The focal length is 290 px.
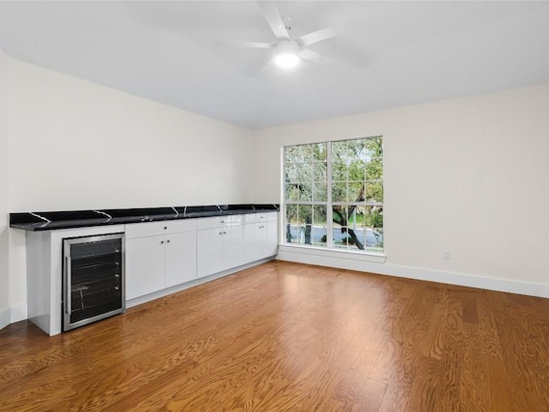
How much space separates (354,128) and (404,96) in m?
0.91

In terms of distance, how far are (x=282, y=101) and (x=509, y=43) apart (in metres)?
2.49

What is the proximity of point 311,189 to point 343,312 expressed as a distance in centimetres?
260

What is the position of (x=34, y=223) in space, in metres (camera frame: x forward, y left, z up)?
(2.74, 2.28, -0.16)

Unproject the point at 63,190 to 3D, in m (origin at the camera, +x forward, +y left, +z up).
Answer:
(3.04, 2.22, 0.16)

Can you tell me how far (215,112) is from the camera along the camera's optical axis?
14.5ft

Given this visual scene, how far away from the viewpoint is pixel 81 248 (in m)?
2.57

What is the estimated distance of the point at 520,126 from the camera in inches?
132

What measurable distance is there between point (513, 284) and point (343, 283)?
78.0 inches

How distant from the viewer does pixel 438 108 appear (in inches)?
150

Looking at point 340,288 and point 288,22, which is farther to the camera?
point 340,288

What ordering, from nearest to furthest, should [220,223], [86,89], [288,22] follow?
1. [288,22]
2. [86,89]
3. [220,223]

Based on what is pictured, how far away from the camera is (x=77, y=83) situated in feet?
10.2

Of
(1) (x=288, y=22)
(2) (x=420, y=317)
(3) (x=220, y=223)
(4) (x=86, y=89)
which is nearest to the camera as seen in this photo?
(1) (x=288, y=22)

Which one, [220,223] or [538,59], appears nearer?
[538,59]

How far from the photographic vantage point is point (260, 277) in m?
4.09

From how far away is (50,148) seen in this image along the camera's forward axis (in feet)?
9.63

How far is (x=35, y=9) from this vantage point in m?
2.11

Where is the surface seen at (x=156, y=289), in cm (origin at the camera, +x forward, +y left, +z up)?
(317, 130, -93)

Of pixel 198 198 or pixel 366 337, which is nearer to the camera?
pixel 366 337

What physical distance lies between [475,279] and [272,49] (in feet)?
11.9

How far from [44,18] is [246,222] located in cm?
314

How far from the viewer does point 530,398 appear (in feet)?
5.22
